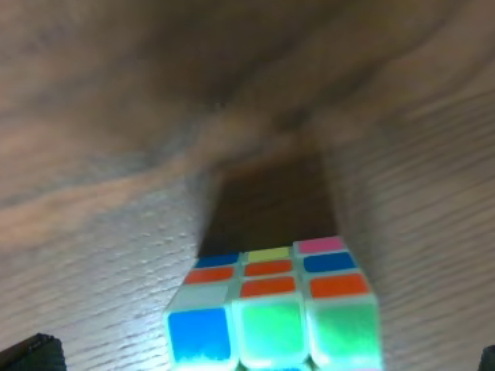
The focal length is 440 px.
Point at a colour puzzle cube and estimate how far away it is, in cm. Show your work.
Position in the image: (273, 316)
Endpoints: (172, 363), (379, 346)
Apparent span = √((379 - 172)² + (363 - 346)²) = 208 px
Physical span ≈ 5.5 cm
Distance = focal length · physical span / apparent span = 440 · 5.5 / 208 = 11.6 cm
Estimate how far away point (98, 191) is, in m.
0.165
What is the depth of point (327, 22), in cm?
15.7
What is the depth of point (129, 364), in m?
0.176
